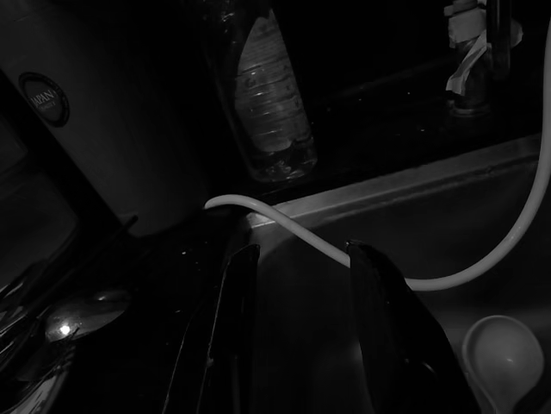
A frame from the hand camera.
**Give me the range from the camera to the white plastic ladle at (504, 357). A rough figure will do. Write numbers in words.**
thirty-five centimetres

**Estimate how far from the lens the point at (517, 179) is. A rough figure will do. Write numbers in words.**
thirty-one centimetres

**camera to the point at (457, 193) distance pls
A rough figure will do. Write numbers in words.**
thirty-two centimetres

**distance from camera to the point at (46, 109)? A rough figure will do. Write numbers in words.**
thirty centimetres

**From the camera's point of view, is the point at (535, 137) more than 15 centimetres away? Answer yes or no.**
yes

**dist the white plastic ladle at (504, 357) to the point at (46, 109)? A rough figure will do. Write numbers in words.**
fifty centimetres

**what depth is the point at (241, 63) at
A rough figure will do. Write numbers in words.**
thirty-four centimetres

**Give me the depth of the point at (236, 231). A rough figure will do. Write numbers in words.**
thirty-five centimetres

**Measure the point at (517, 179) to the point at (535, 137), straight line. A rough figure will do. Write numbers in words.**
four centimetres

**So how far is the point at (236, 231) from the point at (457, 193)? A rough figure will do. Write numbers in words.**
twenty-one centimetres

